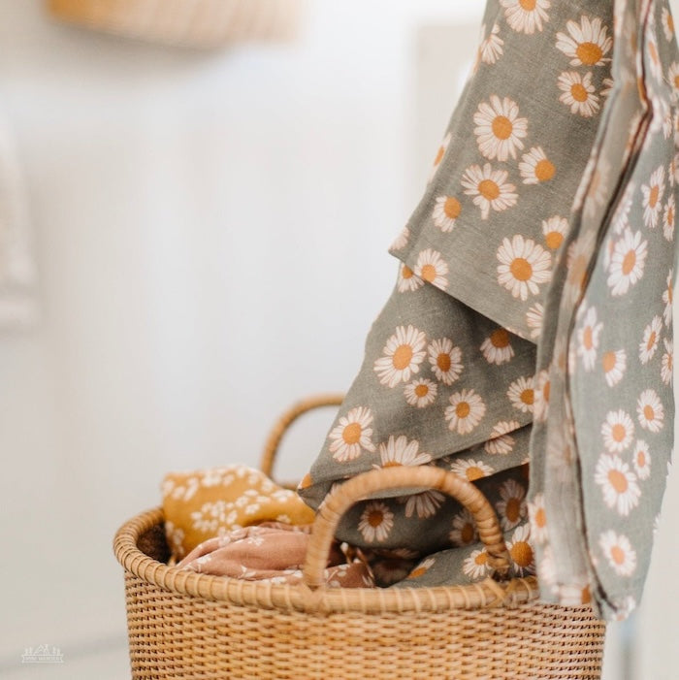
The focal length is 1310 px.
Which is closest to the camera between the basket rim and the mustard yellow fabric at pixel (223, 503)? -> The basket rim.
In this picture, how far from the camera is the folded cloth inside basket at pixel (271, 557)? (in mm) -> 1009 millimeters.
Tell me how far into the scene pixel (498, 86) sits, measured from the camera. (in mm) -> 969 millimeters.
